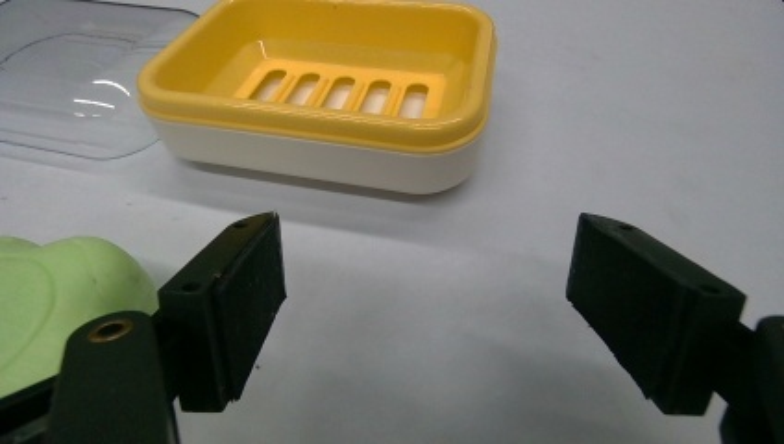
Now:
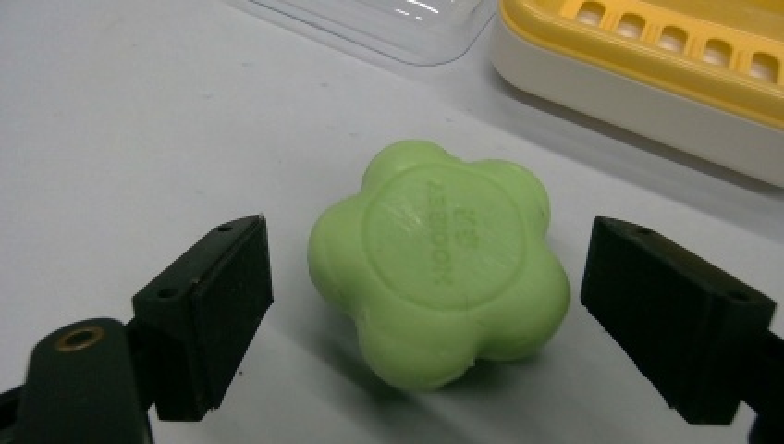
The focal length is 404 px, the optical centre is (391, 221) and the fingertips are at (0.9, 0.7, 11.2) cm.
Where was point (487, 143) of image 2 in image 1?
[161, 217]
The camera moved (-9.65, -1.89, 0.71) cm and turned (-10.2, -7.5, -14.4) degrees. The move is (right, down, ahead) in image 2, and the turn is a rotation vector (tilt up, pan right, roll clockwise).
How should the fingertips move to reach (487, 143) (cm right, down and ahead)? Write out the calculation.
In image 1: (161, 217)
Lens distortion: small
Without the rotation = (161, 217) rotated by (10.2, 7.5, 14.4) degrees = (237, 98)
Shift in x = 237 - 487 = -250 px
Pixels from centre = 237 - 391 = -154 px
Depth = (focal length * move right - pixels from centre * move ahead) / shift = (404 * (-9.65) - (-154) * 0.71) / (-250) = (-3898.6 - (-109.34)) / (-250) = -3789.26 / (-250) = 15.2 cm
Right of the camera = (x - centre x) * depth / focal length = (487 - 391) * 15.2 / 404 = 3.6 cm
Down from the camera = (y - centre y) * depth / focal length = (143 - 221) * 15.2 / 404 = -2.9 cm
From the fingertips = (right, down, depth) - fingertips = (3.6, -2.9, 15.2) - (0.9, 0.7, 11.2) = (2.7, -3.6, 4.0) cm
Between the fingers? no
